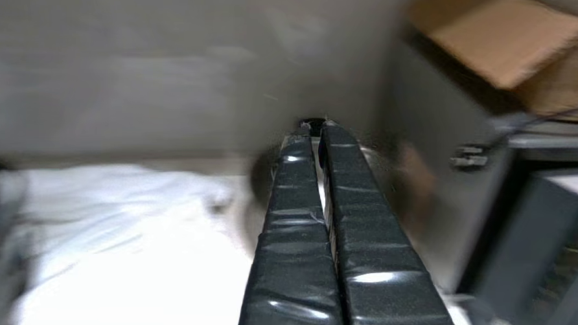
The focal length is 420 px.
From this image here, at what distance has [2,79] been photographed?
0.662m

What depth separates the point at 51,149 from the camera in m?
0.742

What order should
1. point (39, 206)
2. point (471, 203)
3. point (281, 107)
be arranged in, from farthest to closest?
point (281, 107)
point (39, 206)
point (471, 203)

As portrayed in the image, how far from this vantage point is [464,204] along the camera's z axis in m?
0.540

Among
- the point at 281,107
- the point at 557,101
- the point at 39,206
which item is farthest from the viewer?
the point at 281,107

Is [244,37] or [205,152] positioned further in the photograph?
[205,152]

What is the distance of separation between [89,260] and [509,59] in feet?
1.923

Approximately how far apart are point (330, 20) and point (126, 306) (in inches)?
20.94

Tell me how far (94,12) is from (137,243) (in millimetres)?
358

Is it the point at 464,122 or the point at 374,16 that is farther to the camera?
the point at 374,16

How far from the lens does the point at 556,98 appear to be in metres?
0.453

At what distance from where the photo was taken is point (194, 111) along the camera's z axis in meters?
0.747

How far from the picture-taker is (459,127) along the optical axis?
540 millimetres

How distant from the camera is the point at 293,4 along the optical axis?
2.195ft

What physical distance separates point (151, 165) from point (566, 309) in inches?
25.50

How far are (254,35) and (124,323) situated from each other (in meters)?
0.471

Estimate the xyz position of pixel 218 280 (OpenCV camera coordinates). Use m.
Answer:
(-0.100, 0.167, 0.586)

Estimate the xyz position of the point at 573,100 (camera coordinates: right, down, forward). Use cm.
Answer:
(31.2, -6.8, 45.2)

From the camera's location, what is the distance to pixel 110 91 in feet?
2.304

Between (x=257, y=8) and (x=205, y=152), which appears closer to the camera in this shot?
(x=257, y=8)

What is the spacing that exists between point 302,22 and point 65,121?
0.444 meters

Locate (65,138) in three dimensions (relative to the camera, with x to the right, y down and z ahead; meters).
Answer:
(-0.401, -0.043, 0.735)

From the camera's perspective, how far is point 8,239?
44.9cm
